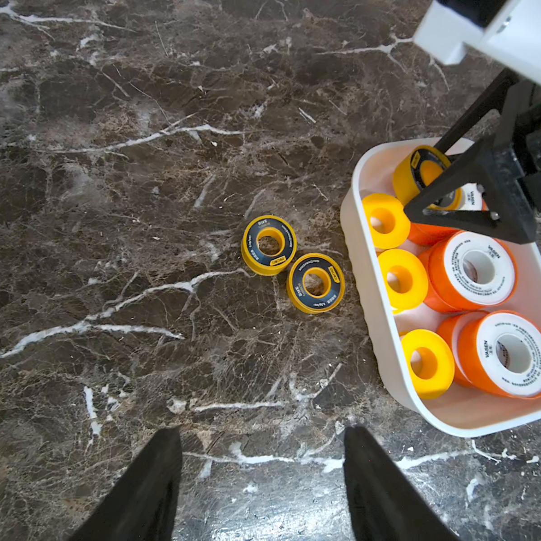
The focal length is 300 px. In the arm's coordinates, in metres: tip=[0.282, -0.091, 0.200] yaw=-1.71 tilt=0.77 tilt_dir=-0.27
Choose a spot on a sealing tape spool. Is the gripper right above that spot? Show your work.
Sealing tape spool: at (316, 265)
Going straight down, the gripper lands at: (235, 392)
Error right in the picture ≈ 0.078 m
Error up in the picture ≈ 0.111 m
Picture right, in the arm's axes = (cos(yaw), sin(yaw)) = (cos(-1.71), sin(-1.71)) = (-0.139, -0.990)
Picture up, in the arm's axes = (-sin(yaw), cos(yaw)) = (0.990, -0.139)
Move = error right × picture right + error up × picture up = 0.078 × (-0.139, -0.990) + 0.111 × (0.990, -0.139) = (0.099, -0.093) m
Target = tip + move = (0.282, -0.091) + (0.099, -0.093) = (0.381, -0.184) m
Distance to move = √(0.099² + (-0.093)²) = 0.136 m
Lined up (within 0.02 m)? 0.136 ≥ 0.02, so no
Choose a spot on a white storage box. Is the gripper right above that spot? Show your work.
White storage box: at (469, 414)
Going straight down, the gripper lands at: (235, 392)
Error right in the picture ≈ 0.202 m
Error up in the picture ≈ -0.017 m
Picture right, in the arm's axes = (cos(yaw), sin(yaw)) = (cos(-1.71), sin(-1.71)) = (-0.139, -0.990)
Picture up, in the arm's axes = (-sin(yaw), cos(yaw)) = (0.990, -0.139)
Move = error right × picture right + error up × picture up = 0.202 × (-0.139, -0.990) + (-0.017) × (0.990, -0.139) = (-0.045, -0.198) m
Target = tip + move = (0.282, -0.091) + (-0.045, -0.198) = (0.237, -0.289) m
Distance to move = √((-0.045)² + (-0.198)²) = 0.203 m
Lined up (within 0.02 m)? 0.203 ≥ 0.02, so no
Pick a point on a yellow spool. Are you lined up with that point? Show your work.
Yellow spool: at (421, 341)
Going straight down, the gripper lands at: (235, 392)
Error right in the picture ≈ 0.174 m
Error up in the picture ≈ 0.042 m
Picture right, in the arm's axes = (cos(yaw), sin(yaw)) = (cos(-1.71), sin(-1.71)) = (-0.139, -0.990)
Picture up, in the arm's axes = (-sin(yaw), cos(yaw)) = (0.990, -0.139)
Move = error right × picture right + error up × picture up = 0.174 × (-0.139, -0.990) + 0.042 × (0.990, -0.139) = (0.017, -0.178) m
Target = tip + move = (0.282, -0.091) + (0.017, -0.178) = (0.299, -0.269) m
Distance to move = √(0.017² + (-0.178)²) = 0.179 m
Lined up (within 0.02 m)? 0.179 ≥ 0.02, so no
